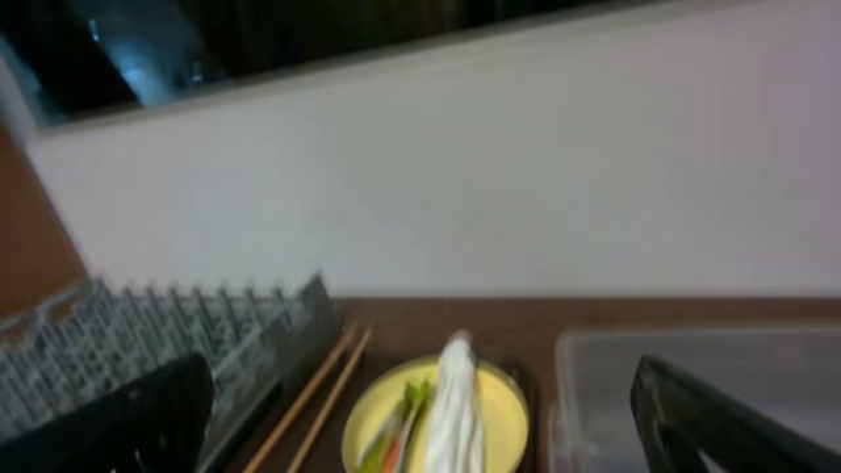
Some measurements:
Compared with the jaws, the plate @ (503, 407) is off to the right.
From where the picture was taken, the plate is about 17.3 in away.
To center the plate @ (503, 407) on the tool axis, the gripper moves 3.5 in right and 10.8 in down.
